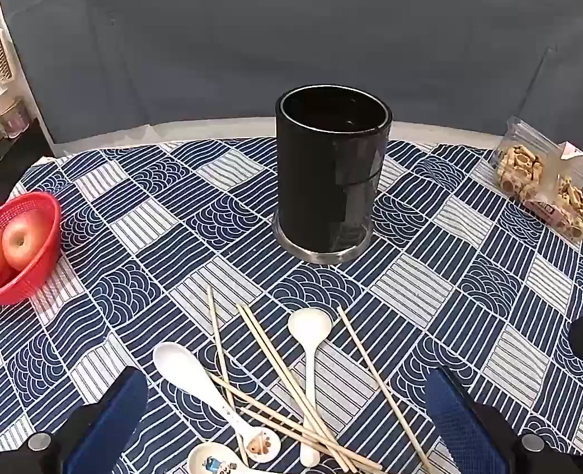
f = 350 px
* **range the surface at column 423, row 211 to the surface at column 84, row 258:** 44.7 cm
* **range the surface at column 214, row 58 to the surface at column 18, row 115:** 40.5 cm
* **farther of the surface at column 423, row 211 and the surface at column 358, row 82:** the surface at column 358, row 82
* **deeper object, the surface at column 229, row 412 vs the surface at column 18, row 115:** the surface at column 18, row 115
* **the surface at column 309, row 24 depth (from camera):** 44.9 cm
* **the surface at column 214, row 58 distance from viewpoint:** 49.0 cm
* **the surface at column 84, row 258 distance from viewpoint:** 38.1 cm
